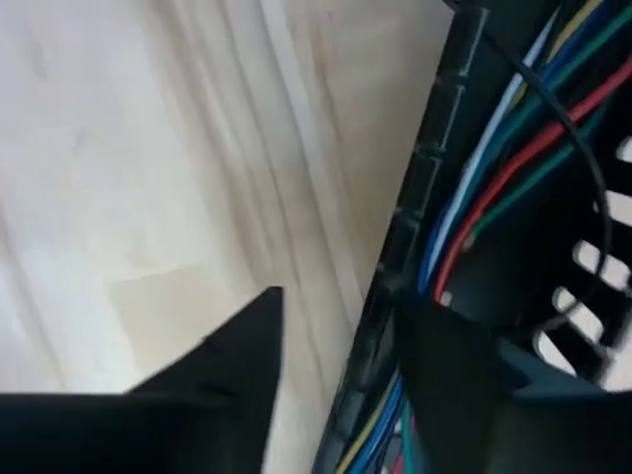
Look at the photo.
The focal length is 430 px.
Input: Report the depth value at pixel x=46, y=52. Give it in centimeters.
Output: 14.0 cm
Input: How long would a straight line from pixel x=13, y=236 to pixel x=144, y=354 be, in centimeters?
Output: 6.6 cm
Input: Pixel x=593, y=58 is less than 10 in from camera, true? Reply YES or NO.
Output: YES
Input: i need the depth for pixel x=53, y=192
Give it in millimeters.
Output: 151 mm
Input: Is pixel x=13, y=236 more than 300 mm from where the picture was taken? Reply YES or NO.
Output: NO
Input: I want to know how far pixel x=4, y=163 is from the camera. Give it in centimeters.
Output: 15.2 cm
